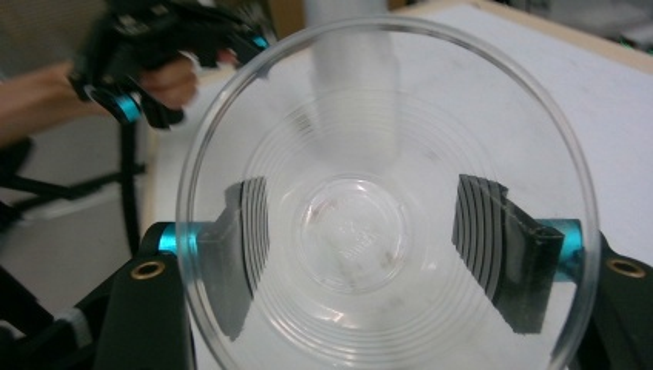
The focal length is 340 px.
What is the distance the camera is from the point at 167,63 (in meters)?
0.282

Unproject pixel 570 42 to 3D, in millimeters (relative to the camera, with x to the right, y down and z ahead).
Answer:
(291, -170, 393)

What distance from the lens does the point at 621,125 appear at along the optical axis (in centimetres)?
28.2

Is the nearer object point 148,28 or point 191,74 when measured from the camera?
point 148,28

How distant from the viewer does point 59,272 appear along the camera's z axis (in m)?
1.386

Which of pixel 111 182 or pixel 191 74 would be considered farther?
pixel 111 182

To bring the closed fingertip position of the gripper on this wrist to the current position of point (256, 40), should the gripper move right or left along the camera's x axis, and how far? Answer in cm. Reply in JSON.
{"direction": "left", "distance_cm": 6.8}

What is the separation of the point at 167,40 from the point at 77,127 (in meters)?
2.509

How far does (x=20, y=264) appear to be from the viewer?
1466 millimetres

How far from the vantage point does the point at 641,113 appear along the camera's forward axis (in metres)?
0.288

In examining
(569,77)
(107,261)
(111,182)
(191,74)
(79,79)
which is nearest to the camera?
(79,79)

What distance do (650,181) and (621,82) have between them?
0.138 metres

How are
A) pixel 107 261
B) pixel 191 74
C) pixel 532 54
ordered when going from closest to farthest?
pixel 191 74
pixel 532 54
pixel 107 261

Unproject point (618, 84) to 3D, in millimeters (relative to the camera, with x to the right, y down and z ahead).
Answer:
(284, -98, 321)

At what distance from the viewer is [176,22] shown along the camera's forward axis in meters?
0.266

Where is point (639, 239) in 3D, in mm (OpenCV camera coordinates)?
(199, 34, 210)

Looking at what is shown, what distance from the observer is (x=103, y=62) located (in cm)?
25.3

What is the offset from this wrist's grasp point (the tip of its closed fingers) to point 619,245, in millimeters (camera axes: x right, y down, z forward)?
(177, 30, 97)

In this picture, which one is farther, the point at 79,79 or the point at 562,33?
the point at 562,33

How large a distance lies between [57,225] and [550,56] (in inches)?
79.32

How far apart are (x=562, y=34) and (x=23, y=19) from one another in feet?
7.390

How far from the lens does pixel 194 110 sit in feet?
1.429

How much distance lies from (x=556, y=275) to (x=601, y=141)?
28.4 centimetres

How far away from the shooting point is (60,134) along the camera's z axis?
2194 mm

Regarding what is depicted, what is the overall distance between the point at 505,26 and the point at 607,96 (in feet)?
0.629

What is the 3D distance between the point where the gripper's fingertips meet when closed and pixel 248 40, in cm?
23.1

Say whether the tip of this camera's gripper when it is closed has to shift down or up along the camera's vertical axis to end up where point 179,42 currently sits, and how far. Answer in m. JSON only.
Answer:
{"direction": "up", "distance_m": 0.127}
